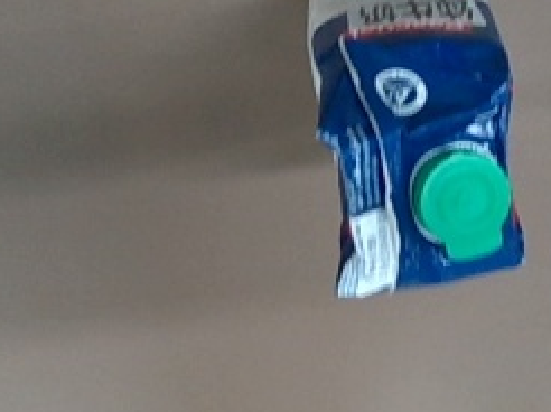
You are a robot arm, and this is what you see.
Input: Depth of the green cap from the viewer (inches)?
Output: 11.1 inches
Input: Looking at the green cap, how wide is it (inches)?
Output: 1.3 inches
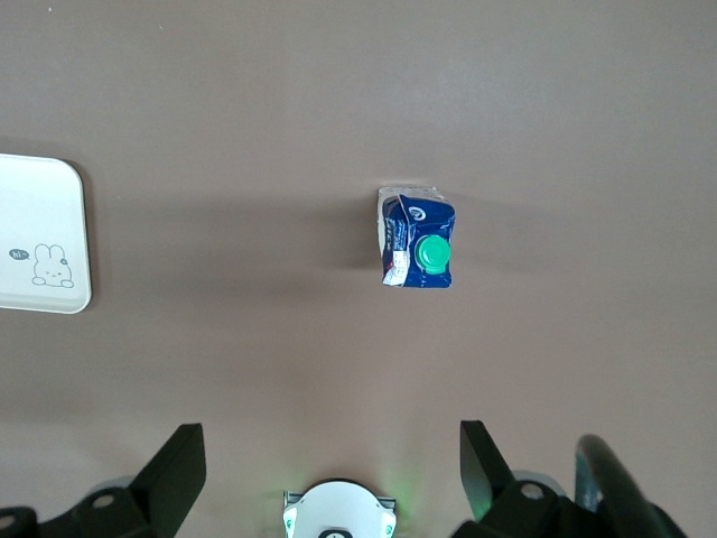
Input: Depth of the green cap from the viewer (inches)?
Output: 15.6 inches
